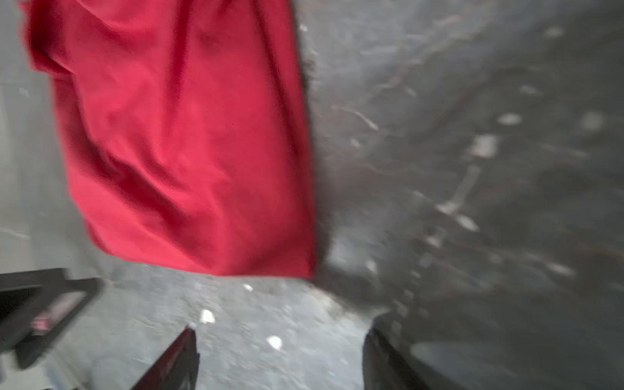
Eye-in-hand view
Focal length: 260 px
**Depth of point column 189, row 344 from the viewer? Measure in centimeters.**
Maybe 8.0 cm.

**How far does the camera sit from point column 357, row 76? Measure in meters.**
Roughly 0.087 m.

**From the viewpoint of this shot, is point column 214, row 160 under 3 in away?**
Nope.

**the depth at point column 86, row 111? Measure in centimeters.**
Looks like 12.7 cm.

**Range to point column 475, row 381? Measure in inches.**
The camera is 3.3 in from point column 475, row 381.

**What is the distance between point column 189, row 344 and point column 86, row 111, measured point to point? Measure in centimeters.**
~13.1 cm

